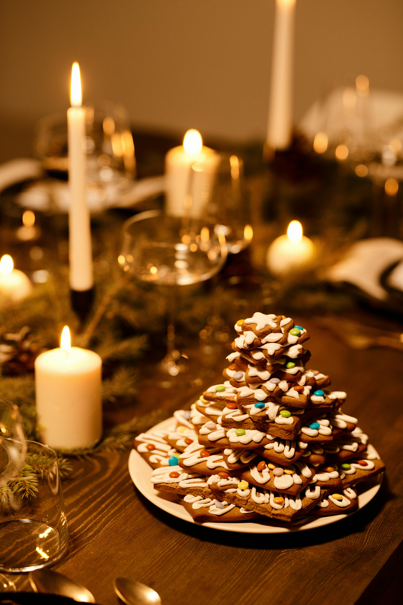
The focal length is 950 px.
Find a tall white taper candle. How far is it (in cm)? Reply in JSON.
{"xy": [78, 193], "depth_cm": 106.5}
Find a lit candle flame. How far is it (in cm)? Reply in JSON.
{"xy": [75, 86], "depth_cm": 105.7}
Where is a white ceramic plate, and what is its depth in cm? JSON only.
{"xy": [241, 527], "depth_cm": 83.4}
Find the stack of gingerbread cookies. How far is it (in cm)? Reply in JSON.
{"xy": [263, 436], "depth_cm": 83.1}
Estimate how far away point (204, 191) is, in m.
1.183
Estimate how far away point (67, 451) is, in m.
0.949
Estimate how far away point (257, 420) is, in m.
0.827
